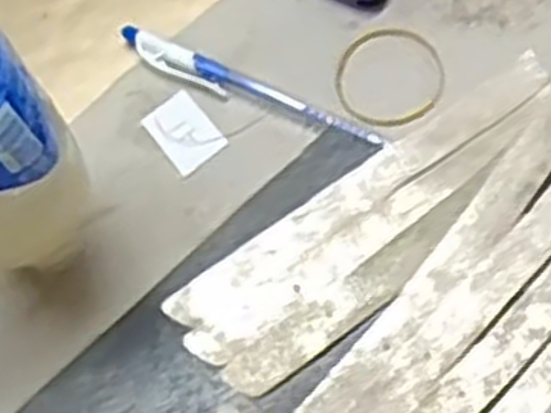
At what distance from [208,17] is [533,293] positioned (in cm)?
19.9

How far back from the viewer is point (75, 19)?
1.609 ft

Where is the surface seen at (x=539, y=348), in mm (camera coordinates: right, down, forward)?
(97, 52, 378)

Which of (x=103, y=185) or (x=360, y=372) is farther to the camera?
(x=103, y=185)

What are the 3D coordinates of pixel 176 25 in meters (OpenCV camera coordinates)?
(-0.044, -0.081, 0.487)

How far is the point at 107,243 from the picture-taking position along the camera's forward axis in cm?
44.4

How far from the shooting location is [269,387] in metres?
0.390

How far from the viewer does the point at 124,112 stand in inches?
18.49

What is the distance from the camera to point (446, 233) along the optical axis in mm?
402

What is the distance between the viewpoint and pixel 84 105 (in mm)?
473

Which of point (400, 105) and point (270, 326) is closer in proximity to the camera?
point (270, 326)

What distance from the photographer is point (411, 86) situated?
454 mm

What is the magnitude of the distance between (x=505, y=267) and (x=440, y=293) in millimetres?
28

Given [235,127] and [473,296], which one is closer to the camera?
[473,296]

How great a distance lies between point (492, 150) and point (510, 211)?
0.031 m

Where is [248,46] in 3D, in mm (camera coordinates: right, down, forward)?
(-12, -71, 477)

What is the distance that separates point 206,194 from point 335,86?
0.241 feet

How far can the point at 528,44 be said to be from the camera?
0.458 m

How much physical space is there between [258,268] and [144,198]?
0.073 m

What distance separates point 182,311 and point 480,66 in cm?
16.8

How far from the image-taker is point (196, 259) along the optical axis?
16.23 inches
